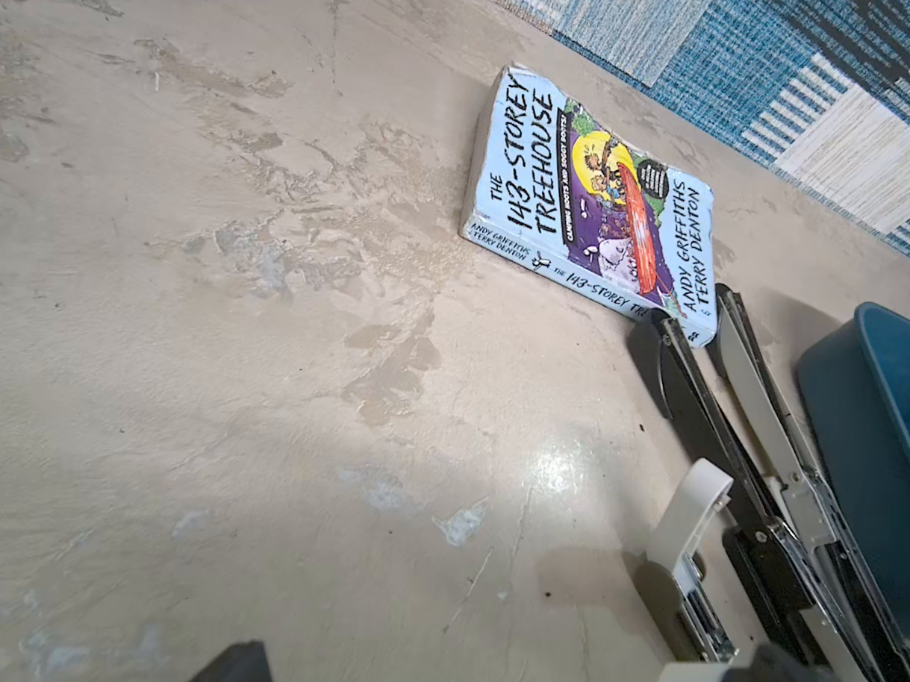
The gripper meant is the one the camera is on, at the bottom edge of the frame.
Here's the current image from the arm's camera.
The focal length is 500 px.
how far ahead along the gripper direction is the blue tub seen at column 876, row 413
Around 247 mm forward.

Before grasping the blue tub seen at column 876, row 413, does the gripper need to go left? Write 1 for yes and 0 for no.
0

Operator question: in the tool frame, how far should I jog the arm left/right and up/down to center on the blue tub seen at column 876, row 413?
Shift 272 mm right and 89 mm down.

